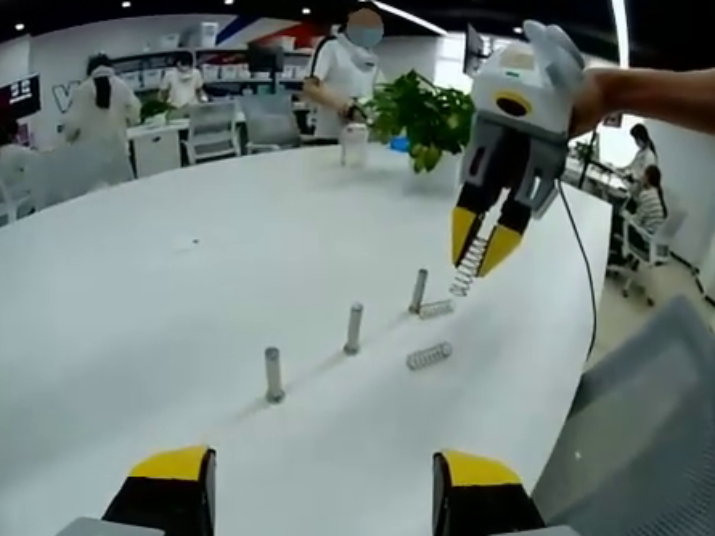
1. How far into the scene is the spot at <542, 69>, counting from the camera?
17.3 cm
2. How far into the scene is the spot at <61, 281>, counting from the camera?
39.4 cm
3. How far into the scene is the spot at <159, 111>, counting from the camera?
287.6 cm
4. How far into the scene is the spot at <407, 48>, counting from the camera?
550.1 cm
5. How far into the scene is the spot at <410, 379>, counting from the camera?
32.1 cm
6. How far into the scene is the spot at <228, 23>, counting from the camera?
466.1 cm
